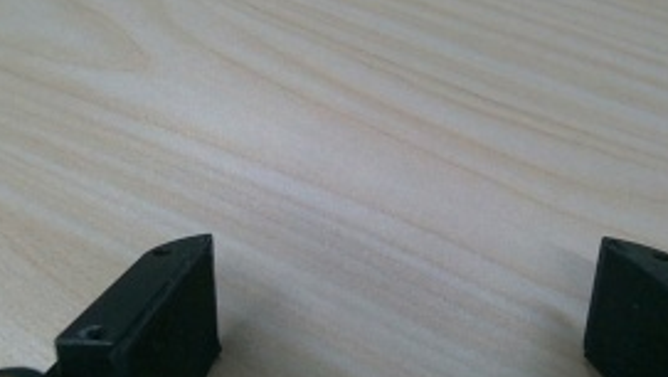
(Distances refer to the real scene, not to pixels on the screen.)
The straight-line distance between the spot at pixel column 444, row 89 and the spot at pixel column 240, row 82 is 5.3 cm.
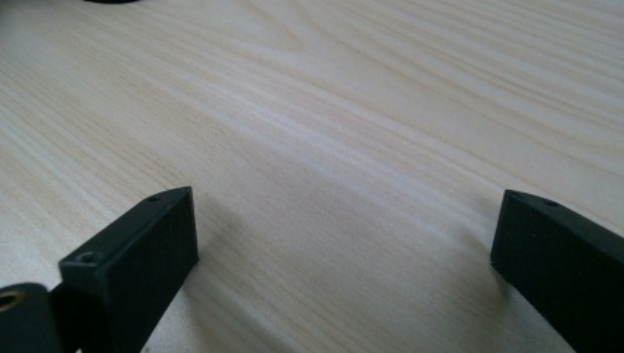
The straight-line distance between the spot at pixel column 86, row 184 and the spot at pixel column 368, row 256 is 9.9 cm.
